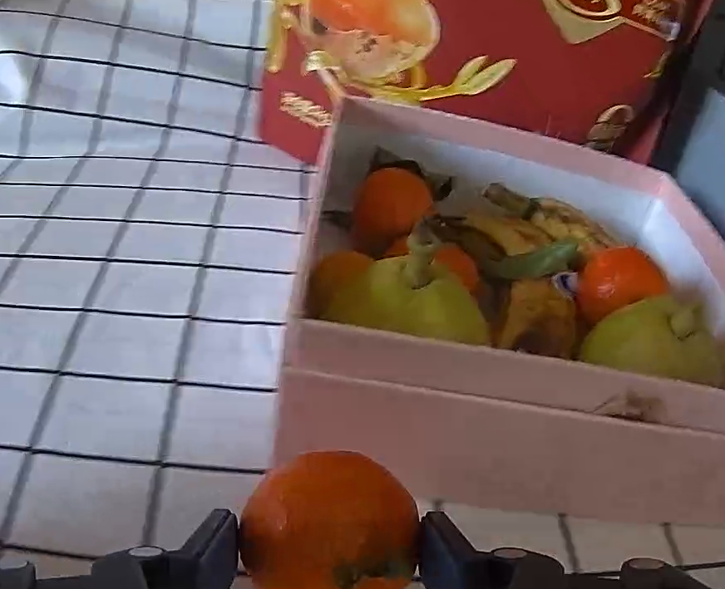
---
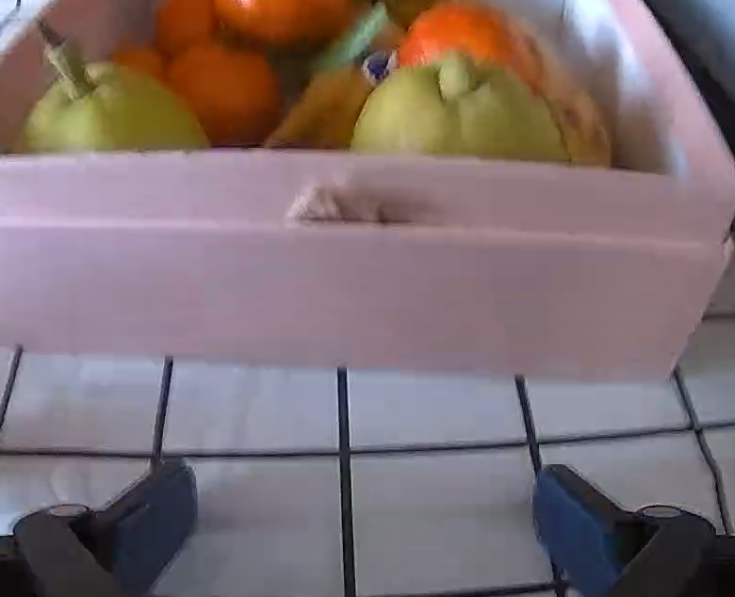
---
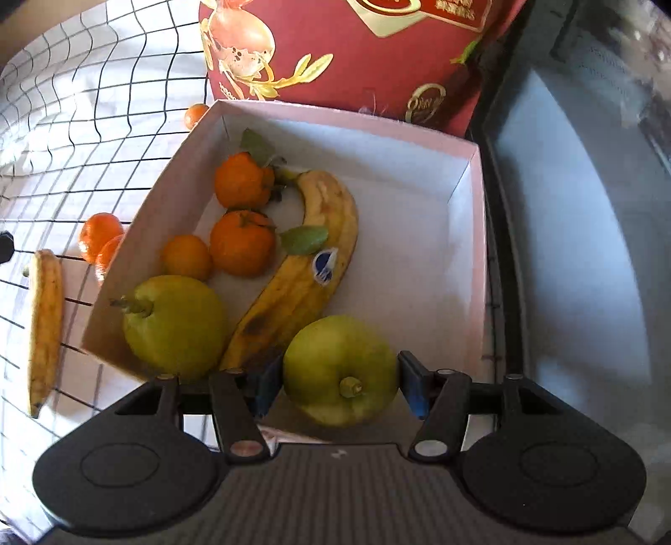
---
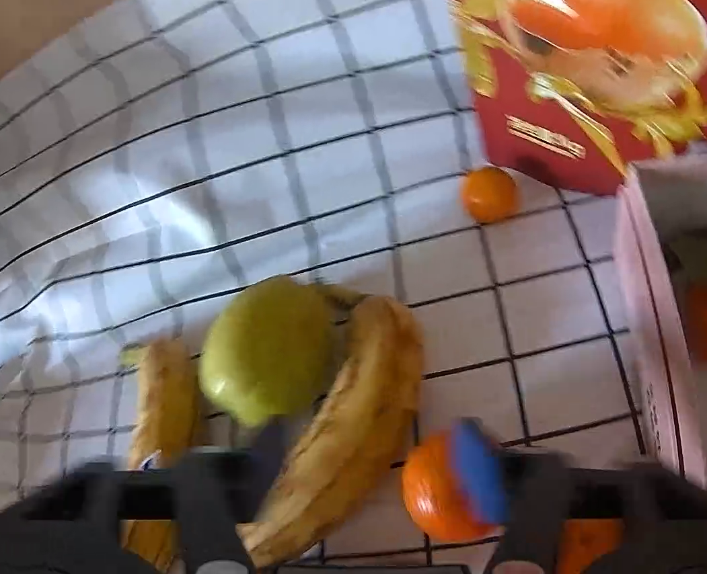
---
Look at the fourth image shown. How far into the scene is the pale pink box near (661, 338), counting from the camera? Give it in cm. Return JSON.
{"answer_cm": 14.2}

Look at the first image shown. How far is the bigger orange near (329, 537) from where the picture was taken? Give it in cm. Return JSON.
{"answer_cm": 11.3}

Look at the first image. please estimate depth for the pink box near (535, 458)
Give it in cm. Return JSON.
{"answer_cm": 18.1}

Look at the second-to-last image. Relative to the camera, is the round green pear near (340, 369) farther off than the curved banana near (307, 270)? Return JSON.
{"answer": false}

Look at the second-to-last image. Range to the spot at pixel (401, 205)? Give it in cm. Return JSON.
{"answer_cm": 23.2}

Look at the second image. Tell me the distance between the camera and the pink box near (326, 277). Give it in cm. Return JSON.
{"answer_cm": 15.7}

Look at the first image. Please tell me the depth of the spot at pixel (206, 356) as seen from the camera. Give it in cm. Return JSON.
{"answer_cm": 23.4}

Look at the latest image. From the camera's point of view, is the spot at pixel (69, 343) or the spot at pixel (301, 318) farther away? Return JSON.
{"answer": "spot at pixel (69, 343)"}

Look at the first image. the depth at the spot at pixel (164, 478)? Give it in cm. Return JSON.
{"answer_cm": 18.4}

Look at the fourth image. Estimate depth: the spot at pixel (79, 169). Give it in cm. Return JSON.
{"answer_cm": 26.5}

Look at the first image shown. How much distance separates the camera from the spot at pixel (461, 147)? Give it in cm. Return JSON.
{"answer_cm": 31.9}

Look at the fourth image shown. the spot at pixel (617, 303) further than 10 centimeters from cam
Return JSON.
{"answer": true}

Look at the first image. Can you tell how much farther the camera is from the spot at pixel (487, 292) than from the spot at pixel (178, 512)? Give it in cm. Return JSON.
{"answer_cm": 9.4}

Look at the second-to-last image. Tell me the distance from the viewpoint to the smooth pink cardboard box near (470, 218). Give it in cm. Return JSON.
{"answer_cm": 17.6}

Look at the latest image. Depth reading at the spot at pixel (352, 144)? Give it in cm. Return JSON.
{"answer_cm": 26.1}

